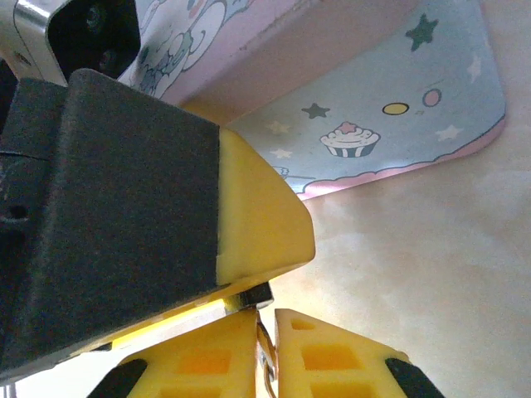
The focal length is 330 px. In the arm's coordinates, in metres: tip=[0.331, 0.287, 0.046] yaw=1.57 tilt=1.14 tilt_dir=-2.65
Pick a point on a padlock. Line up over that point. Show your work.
Padlock: pixel (249, 296)
Spot straight below the gripper: (267, 325)
Gap right in the image ≈ 0.004 m
Gap up in the image ≈ 0.006 m
Image right, in the arm's axes = (cos(yaw), sin(yaw)) = (cos(1.57), sin(1.57)) = (0.001, 1.000)
Image up, in the arm's axes = (-sin(yaw), cos(yaw)) = (-1.000, 0.001)
Move = gap right * image right + gap up * image up = 0.004 * (0.001, 1.000) + 0.006 * (-1.000, 0.001) = (-0.006, 0.004) m
New position = tip + move = (0.331, 0.287) + (-0.006, 0.004) = (0.325, 0.291) m
Length of the move = sqrt((-0.006)^2 + 0.004^2) = 0.007 m
Lined up to begin with (within 0.02 m)? 0.007 < 0.02, so yes
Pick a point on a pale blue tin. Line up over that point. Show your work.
Pale blue tin: pixel (390, 108)
Spot straight below the gripper: (267, 325)
Gap right in the image ≈ 0.049 m
Gap up in the image ≈ 0.046 m
Image right, in the arm's axes = (cos(yaw), sin(yaw)) = (cos(1.57), sin(1.57)) = (0.001, 1.000)
Image up, in the arm's axes = (-sin(yaw), cos(yaw)) = (-1.000, 0.001)
Move = gap right * image right + gap up * image up = 0.049 * (0.001, 1.000) + 0.046 * (-1.000, 0.001) = (-0.046, 0.049) m
New position = tip + move = (0.331, 0.287) + (-0.046, 0.049) = (0.285, 0.336) m
Length of the move = sqrt((-0.046)^2 + 0.049^2) = 0.067 m
Lined up to begin with (within 0.02 m)? 0.067 >= 0.02, so no
